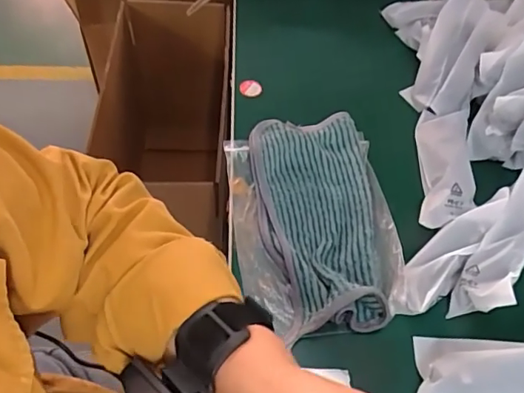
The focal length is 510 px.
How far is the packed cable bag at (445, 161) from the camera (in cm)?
50.0
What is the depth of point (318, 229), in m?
0.45
